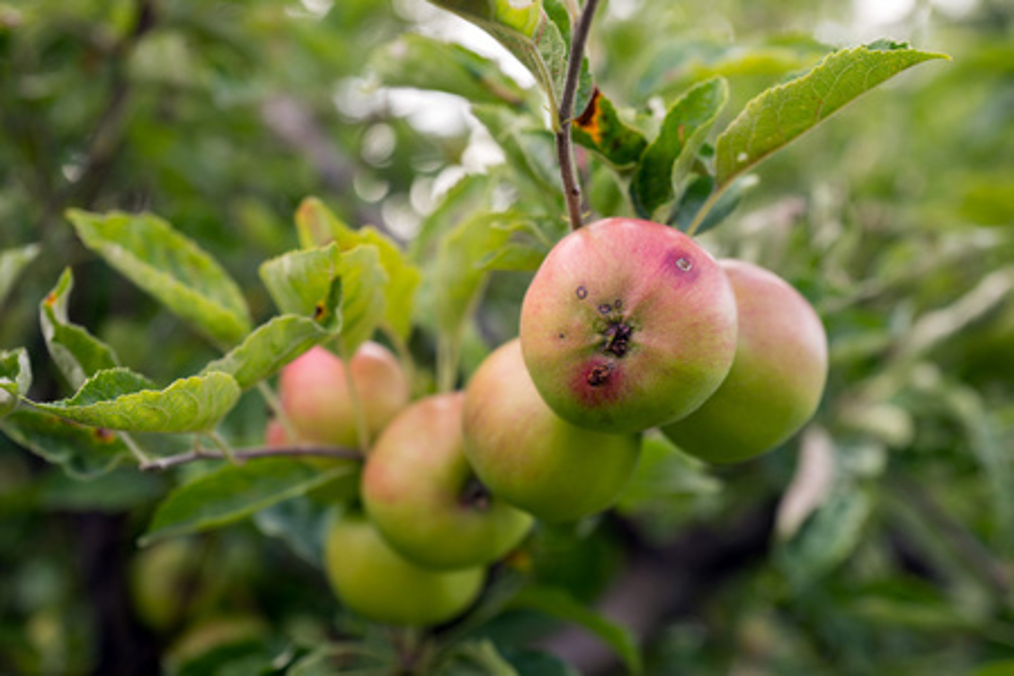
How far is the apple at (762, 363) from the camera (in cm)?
47.2
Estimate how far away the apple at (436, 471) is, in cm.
51.6
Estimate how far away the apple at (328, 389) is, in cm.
55.4
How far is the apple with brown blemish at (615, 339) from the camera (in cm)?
43.6
